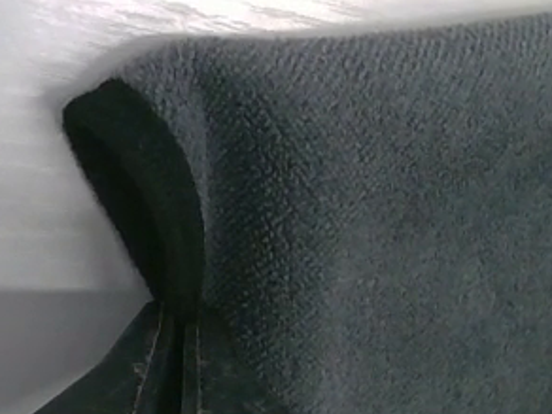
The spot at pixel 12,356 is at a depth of 131 millimeters.
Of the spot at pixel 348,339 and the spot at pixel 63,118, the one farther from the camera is the spot at pixel 348,339.
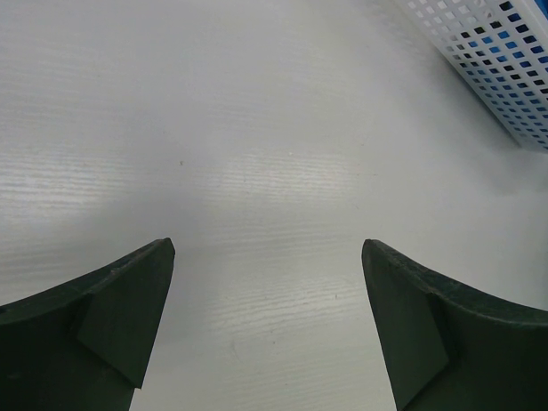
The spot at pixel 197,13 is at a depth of 236 millimeters.
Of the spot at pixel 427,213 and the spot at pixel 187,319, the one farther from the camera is the spot at pixel 427,213.
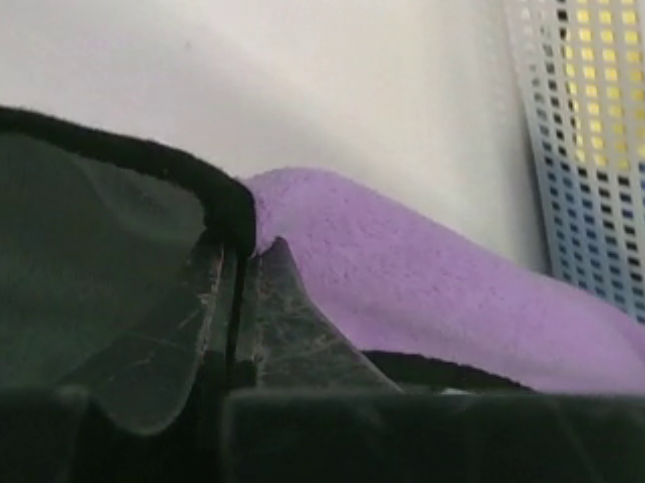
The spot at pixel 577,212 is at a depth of 478 millimeters.
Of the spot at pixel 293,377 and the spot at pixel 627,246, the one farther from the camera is the spot at pixel 627,246.
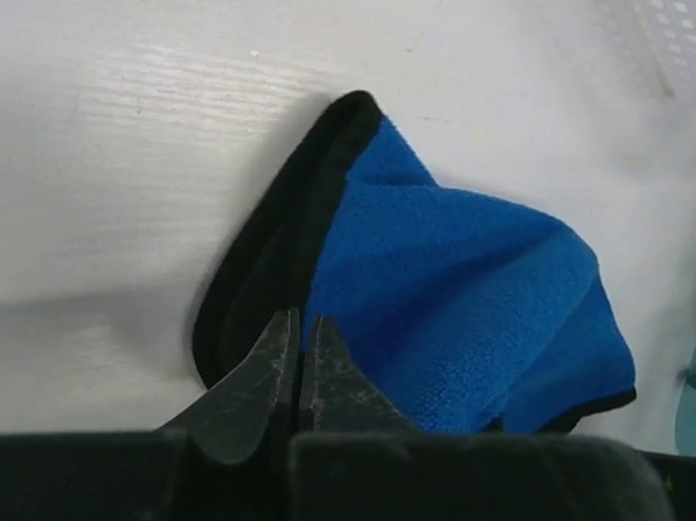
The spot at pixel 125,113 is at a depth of 165 millimeters.
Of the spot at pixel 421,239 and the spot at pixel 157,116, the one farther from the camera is the spot at pixel 421,239.
